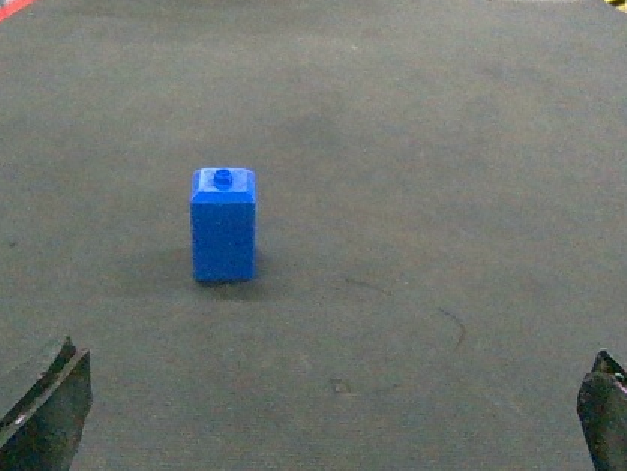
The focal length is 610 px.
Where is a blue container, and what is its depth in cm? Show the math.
Position in the image: (224, 191)
Edges: (223, 168), (223, 281)
Apparent span = 281 - 168 = 113 px
Physical span ≈ 8.2 cm
Depth = focal length · physical span / apparent span = 610 · 8.2 / 113 = 44.3 cm
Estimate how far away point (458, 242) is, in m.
0.51
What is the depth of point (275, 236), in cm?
50.0
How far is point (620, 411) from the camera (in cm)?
9.2
